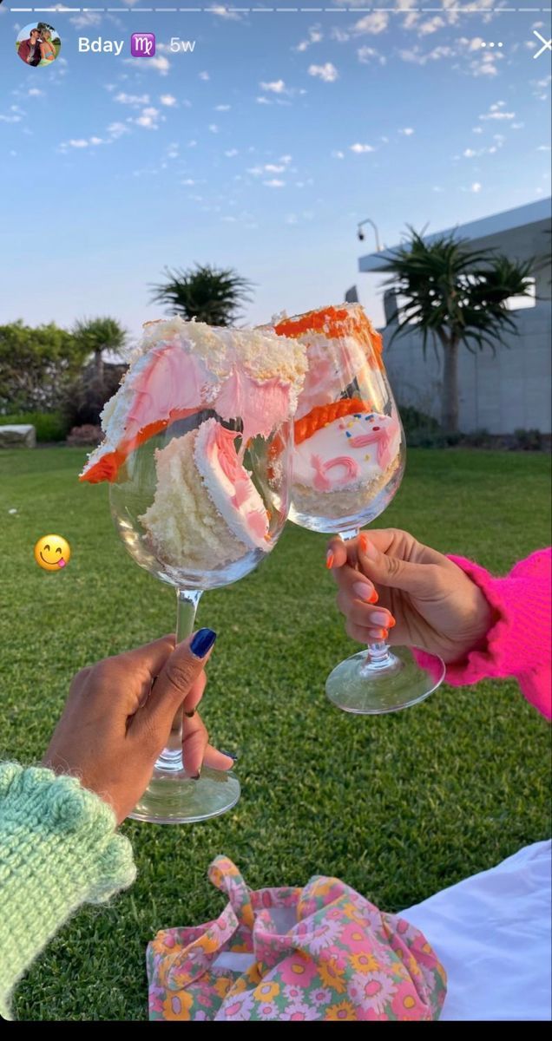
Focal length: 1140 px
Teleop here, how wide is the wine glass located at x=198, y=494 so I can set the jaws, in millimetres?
97 mm
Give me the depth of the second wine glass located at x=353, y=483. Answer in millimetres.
633 mm
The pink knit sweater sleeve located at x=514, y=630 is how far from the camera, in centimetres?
81.7 cm
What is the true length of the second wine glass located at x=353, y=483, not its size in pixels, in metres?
0.226 m
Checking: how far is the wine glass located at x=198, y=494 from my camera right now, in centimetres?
52.8 cm
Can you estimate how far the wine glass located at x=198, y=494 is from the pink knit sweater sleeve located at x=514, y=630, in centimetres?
36.7 cm
